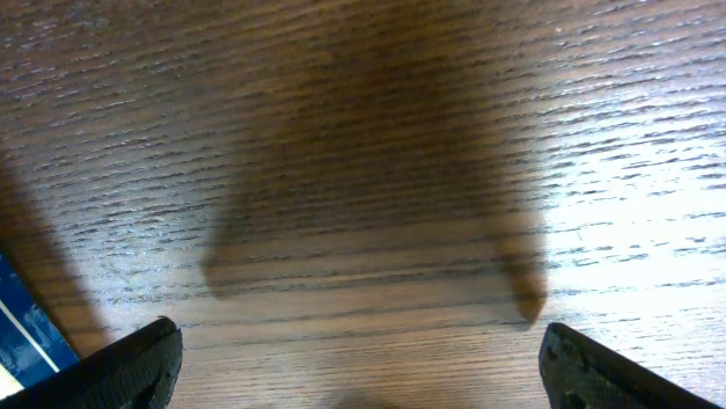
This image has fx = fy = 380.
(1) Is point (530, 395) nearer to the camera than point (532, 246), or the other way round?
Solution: Point (532, 246)
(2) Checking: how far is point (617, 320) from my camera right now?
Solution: About 9.8 cm
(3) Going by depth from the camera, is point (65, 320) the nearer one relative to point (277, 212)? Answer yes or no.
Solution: No
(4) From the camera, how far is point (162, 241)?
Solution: About 9.2 cm
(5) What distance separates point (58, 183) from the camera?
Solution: About 8.5 cm
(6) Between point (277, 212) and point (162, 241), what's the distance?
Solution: About 3.2 cm
